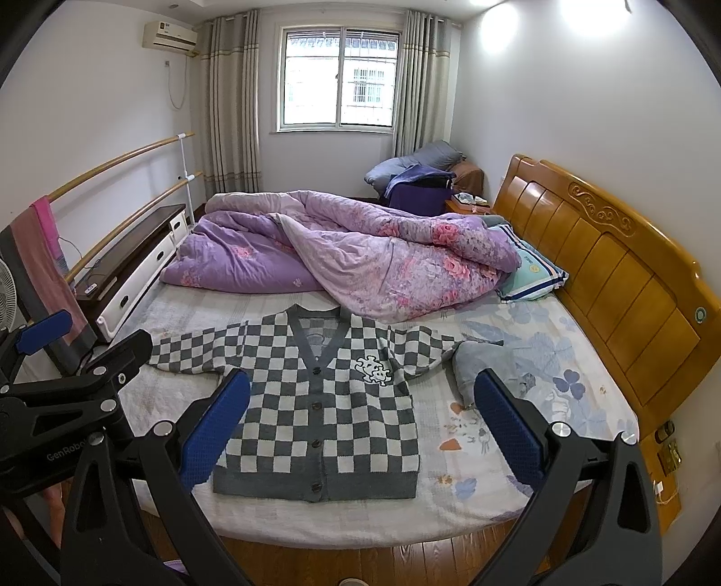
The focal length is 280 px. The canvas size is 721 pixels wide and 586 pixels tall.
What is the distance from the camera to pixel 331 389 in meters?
0.77

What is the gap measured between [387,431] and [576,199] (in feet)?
4.64

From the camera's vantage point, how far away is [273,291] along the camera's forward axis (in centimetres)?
110.7

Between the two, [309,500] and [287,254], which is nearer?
[309,500]

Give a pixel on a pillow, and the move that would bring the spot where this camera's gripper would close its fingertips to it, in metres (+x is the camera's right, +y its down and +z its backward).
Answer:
[532, 275], offset (0.854, -0.122, -1.044)

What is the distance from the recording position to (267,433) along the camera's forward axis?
641mm

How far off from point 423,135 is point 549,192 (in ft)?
6.76

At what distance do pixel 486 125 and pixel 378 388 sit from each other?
250.2 centimetres

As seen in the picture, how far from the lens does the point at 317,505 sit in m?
0.51

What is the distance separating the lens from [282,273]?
111.4 centimetres

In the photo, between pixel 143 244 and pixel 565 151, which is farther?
pixel 143 244

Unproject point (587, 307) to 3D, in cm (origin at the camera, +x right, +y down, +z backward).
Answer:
(105.9, 6.5, -95.8)

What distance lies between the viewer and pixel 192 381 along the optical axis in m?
0.74

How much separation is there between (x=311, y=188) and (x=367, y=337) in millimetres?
2809

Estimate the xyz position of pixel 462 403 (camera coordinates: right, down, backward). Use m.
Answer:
(0.315, 0.334, -0.753)

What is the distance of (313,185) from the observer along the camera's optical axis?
3250 mm

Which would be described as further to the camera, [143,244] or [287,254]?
[143,244]

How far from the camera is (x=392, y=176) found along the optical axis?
2.49m
